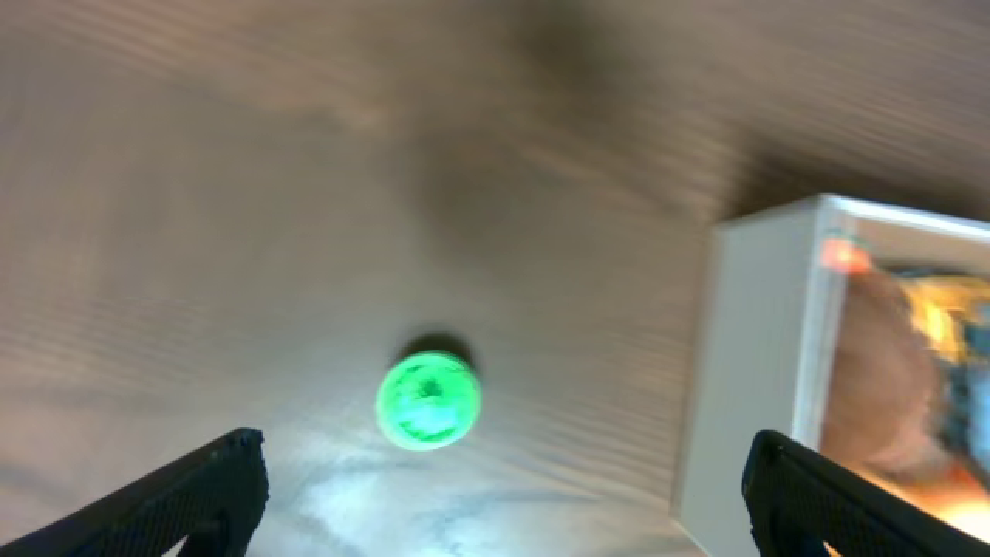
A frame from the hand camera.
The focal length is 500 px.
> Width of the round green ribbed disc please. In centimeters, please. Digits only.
5.5
